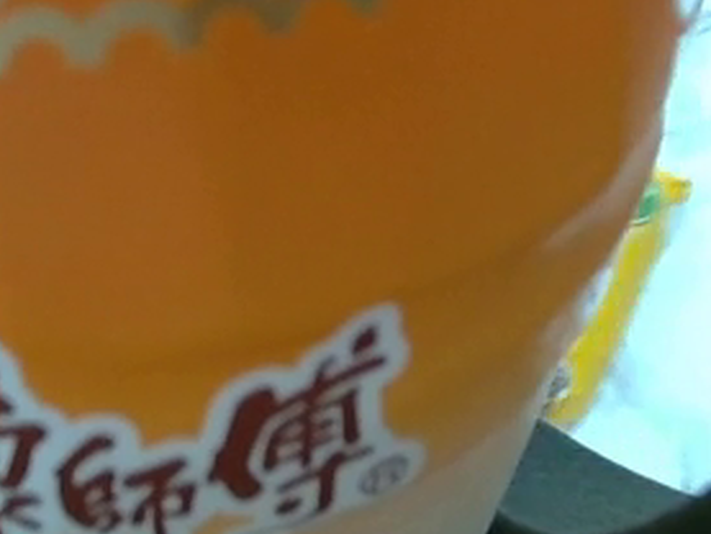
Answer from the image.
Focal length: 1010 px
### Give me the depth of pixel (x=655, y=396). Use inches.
Roughly 9.2 in from the viewpoint.

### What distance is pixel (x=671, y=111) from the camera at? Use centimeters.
24.2 cm from the camera.

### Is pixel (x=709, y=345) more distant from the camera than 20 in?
No

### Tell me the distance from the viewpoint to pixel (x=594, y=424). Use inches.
Depth: 9.2 in.

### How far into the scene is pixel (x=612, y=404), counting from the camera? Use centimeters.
I'd say 23.4 cm.

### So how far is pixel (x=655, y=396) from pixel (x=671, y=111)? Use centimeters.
approx 6.6 cm

